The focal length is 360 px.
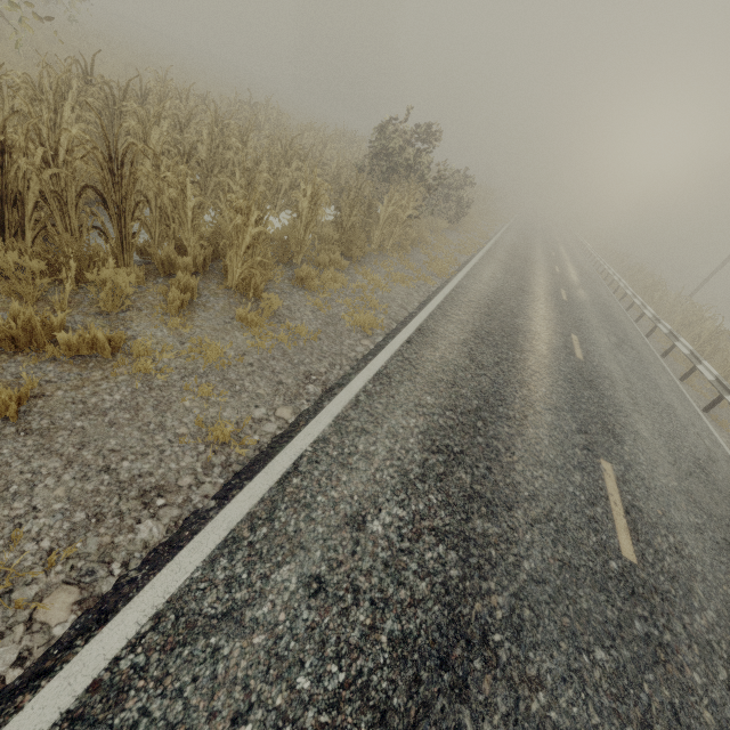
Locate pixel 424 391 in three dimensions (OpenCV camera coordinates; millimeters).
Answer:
(856, 383, 5215)

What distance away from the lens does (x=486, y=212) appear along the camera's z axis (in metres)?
28.7

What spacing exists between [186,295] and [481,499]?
441 centimetres

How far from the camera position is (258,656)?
2215 millimetres

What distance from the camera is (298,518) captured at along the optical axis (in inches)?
119

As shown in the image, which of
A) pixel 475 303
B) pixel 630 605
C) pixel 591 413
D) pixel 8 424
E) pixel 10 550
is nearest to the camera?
pixel 10 550

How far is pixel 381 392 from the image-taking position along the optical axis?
191 inches

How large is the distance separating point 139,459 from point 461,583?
291 centimetres

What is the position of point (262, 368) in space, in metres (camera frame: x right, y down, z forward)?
(-1.29, 0.05, 4.61)

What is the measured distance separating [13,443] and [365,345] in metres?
4.27

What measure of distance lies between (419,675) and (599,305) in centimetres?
1723

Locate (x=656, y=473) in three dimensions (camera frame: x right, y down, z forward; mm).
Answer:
(4616, 1725, 5781)

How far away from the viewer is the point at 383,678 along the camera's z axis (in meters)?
2.34

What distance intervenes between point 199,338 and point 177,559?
2.66 metres

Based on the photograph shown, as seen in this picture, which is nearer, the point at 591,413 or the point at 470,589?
the point at 470,589

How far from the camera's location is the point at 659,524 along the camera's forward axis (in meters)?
4.74

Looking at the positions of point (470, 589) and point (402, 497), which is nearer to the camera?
point (470, 589)

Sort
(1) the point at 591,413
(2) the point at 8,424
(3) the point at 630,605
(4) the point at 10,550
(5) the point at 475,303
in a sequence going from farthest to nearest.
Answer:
(5) the point at 475,303, (1) the point at 591,413, (3) the point at 630,605, (2) the point at 8,424, (4) the point at 10,550

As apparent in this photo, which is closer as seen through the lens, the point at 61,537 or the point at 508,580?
the point at 61,537

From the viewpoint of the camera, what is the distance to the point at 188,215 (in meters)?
5.75

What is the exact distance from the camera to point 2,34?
12398 mm

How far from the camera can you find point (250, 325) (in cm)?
519
